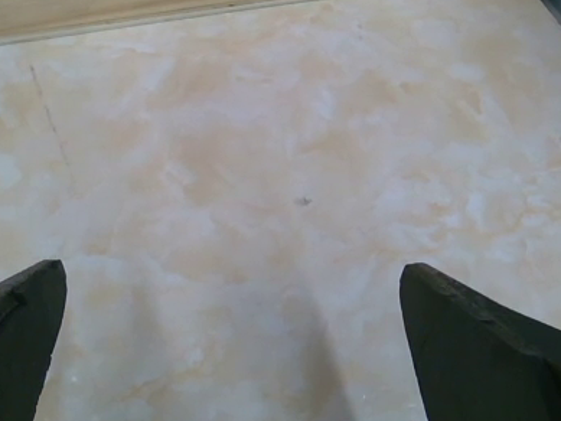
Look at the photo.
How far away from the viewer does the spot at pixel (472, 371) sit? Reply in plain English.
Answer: I'd estimate 10.8 cm.
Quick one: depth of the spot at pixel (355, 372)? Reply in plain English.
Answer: Somewhere near 20.4 cm.
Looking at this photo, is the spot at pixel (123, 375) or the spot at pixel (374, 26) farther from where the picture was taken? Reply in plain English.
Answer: It's the spot at pixel (374, 26).
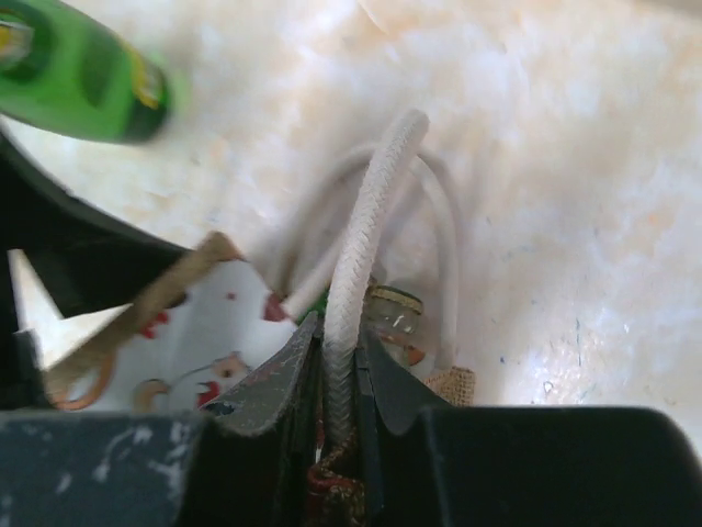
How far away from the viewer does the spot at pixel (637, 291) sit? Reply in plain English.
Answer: I'd estimate 21.1 cm.
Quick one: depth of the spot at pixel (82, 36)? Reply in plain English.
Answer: Somewhere near 21.8 cm.
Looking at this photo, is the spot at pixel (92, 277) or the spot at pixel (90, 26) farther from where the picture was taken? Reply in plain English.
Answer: It's the spot at pixel (90, 26).
